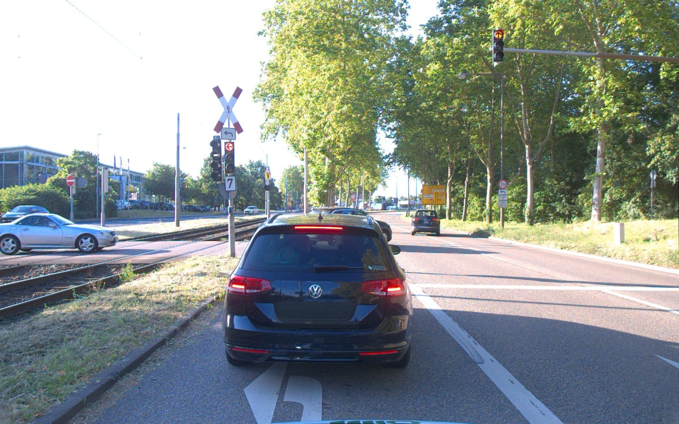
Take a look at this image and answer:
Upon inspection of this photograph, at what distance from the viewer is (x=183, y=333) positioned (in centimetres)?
686

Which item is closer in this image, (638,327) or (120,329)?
(120,329)

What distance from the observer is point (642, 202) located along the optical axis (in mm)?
40528

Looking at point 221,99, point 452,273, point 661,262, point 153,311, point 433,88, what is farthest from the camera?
point 433,88

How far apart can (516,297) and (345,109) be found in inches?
972

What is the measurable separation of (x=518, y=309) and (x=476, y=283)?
3.22 meters

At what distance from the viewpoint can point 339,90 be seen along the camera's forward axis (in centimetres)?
3445

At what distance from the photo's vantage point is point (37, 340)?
6.11 meters

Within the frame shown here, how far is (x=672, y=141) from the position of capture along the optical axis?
2829cm

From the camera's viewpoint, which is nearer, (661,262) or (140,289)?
(140,289)

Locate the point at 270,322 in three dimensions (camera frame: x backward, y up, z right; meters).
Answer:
(-4.72, -0.90, -0.62)

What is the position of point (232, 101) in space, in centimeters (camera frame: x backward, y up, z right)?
(-1545, 275, -305)

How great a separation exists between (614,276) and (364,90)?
24.3 metres

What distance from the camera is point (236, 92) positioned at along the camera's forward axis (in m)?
15.5

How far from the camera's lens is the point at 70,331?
21.3 feet

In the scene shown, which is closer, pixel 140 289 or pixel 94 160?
pixel 140 289

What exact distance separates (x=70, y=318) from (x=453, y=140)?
193 feet

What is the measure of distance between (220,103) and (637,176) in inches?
1382

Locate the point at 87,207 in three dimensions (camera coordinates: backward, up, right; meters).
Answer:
(-70.98, 0.17, -32.07)

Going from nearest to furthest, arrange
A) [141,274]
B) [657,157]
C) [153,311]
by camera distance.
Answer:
[153,311] → [141,274] → [657,157]

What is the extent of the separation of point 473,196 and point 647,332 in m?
69.5

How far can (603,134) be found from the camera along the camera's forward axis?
3089 centimetres

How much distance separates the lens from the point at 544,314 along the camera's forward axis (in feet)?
28.2
